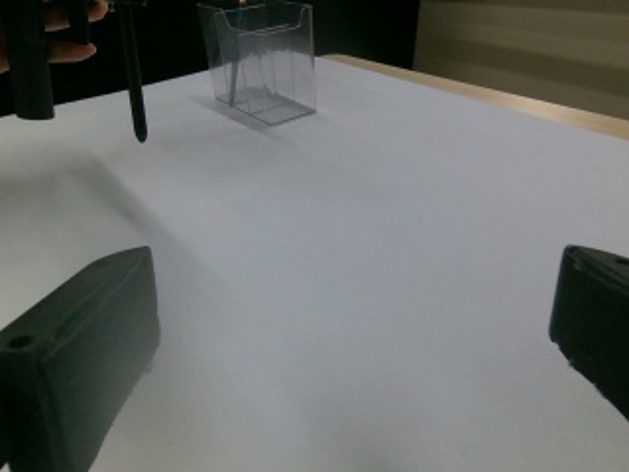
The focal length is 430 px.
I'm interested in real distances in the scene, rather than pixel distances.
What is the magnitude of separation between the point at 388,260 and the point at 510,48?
147.6 cm

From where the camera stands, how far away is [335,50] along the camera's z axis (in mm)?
1133

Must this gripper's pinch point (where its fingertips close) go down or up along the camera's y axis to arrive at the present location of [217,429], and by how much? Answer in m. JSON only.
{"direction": "down", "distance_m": 0.070}

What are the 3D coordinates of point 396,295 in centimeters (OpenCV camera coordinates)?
(4.2, 3.1, 21.9)

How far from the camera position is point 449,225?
265mm

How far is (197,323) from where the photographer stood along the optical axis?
0.706 ft

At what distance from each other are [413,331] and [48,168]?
1.155 feet

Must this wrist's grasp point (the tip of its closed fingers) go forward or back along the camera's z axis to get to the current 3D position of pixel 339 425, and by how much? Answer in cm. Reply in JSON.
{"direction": "forward", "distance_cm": 5.3}

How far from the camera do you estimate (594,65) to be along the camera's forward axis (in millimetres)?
1267

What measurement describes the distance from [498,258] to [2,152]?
0.452 meters

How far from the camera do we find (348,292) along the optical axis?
0.224 m

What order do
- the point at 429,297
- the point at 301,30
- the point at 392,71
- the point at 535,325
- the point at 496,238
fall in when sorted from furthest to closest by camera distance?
1. the point at 392,71
2. the point at 301,30
3. the point at 496,238
4. the point at 429,297
5. the point at 535,325

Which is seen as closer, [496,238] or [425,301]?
[425,301]

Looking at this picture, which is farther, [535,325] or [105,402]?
[535,325]

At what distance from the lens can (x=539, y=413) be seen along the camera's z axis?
16.1cm

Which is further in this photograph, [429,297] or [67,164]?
[67,164]

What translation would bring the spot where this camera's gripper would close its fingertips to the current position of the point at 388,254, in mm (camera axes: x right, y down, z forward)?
(33, 4, 135)

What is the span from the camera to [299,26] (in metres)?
0.387

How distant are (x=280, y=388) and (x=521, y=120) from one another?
336 mm

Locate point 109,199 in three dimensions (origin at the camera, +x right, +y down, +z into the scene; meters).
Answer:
(-0.157, -0.028, 0.325)

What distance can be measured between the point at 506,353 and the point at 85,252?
248mm

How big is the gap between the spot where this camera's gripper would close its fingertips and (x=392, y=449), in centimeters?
8.6

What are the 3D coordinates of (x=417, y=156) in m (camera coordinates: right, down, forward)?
(0.083, -0.064, 0.344)

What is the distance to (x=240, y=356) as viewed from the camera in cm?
19.6

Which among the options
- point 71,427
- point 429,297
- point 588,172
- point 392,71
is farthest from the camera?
point 392,71

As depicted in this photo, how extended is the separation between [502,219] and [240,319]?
17.1 centimetres

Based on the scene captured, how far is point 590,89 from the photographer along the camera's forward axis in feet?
4.278
